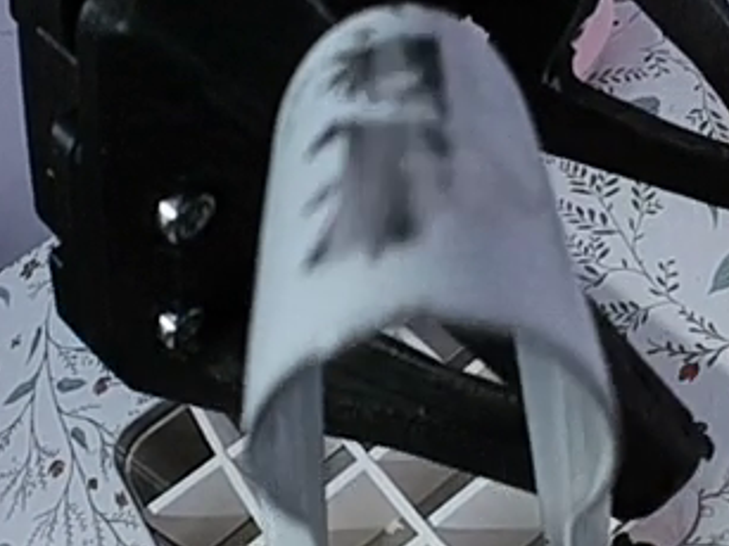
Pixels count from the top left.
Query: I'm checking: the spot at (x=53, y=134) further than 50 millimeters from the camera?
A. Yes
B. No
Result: A
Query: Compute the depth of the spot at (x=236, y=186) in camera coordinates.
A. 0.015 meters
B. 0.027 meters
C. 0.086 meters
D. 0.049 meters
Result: C
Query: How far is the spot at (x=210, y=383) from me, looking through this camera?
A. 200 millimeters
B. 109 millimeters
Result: B
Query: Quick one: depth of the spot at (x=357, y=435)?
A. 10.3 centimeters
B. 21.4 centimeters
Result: A
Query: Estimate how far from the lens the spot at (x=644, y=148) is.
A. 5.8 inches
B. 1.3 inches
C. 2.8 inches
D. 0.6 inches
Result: A
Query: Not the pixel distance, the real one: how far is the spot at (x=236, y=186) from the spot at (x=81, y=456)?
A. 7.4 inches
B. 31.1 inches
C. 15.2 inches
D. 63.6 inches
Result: C
